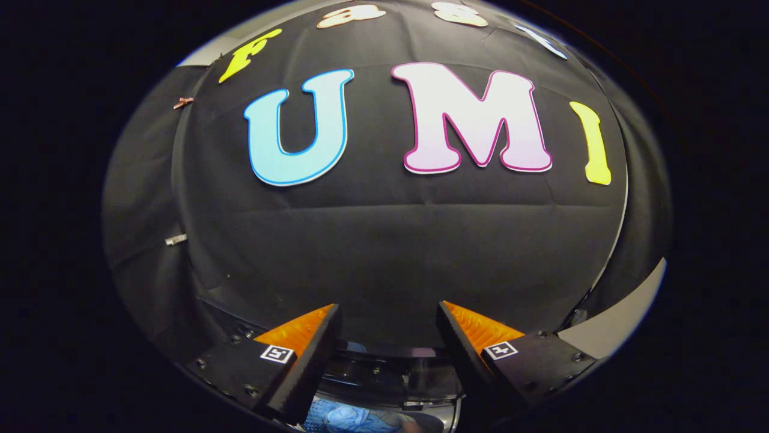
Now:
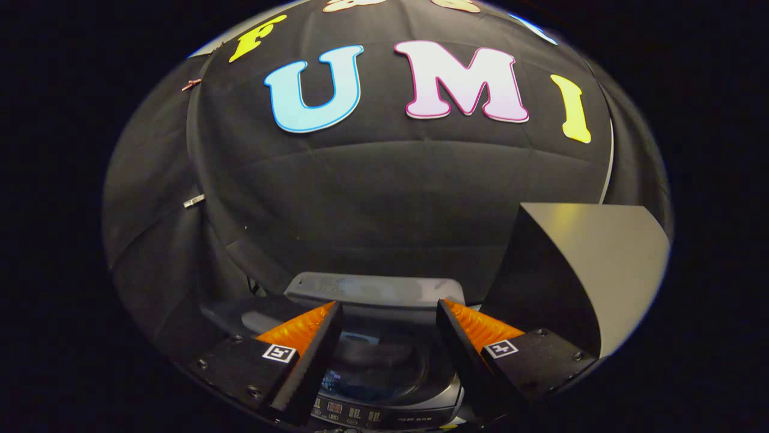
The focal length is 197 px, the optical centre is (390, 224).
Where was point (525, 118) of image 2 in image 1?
[548, 165]
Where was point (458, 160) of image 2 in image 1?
[468, 227]
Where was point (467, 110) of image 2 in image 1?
[482, 161]
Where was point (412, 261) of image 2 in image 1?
[408, 335]
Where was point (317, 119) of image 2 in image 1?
[296, 170]
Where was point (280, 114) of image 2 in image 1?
[256, 159]
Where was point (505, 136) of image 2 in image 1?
[525, 191]
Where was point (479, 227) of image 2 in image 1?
[487, 300]
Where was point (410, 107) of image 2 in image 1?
[409, 158]
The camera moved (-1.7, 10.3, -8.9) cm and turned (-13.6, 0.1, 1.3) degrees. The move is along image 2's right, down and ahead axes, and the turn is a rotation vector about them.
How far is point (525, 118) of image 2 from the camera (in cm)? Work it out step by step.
Match in image 1: (548, 165)
Lens distortion: too large to triangulate
Estimated depth ≈ 37.2 cm
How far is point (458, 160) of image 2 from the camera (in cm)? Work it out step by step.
Match in image 1: (468, 227)
Lens distortion: too large to triangulate
Estimated depth ≈ 47.0 cm
